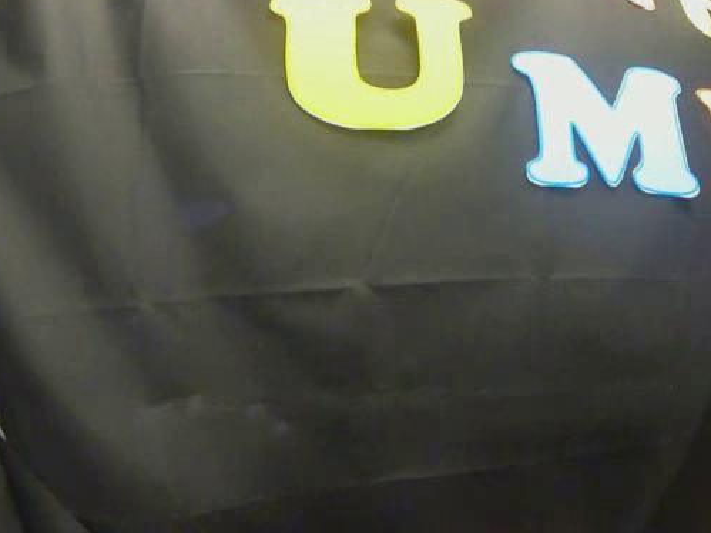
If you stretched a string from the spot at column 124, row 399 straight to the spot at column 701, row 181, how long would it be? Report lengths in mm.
1133 mm

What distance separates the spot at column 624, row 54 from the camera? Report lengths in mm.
714 mm

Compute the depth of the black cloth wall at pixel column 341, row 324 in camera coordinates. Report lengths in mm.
694 mm

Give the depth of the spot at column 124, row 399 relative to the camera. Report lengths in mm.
590 mm

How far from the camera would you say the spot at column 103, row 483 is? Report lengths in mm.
572 mm

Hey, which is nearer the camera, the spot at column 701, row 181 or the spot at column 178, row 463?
the spot at column 178, row 463

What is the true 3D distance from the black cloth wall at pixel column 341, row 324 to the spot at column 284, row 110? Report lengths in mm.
381 mm

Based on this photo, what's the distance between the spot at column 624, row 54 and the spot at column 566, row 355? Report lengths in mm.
696 mm

